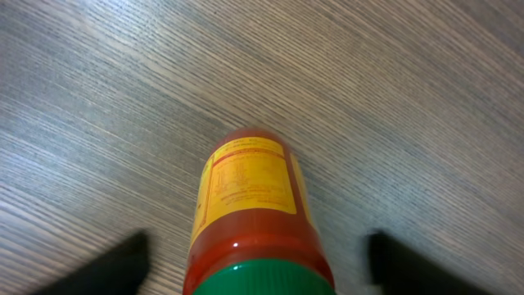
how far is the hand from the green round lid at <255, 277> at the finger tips about 0.6 inches
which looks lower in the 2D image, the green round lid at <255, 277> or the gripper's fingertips the green round lid at <255, 277>
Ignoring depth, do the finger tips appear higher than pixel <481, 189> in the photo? no
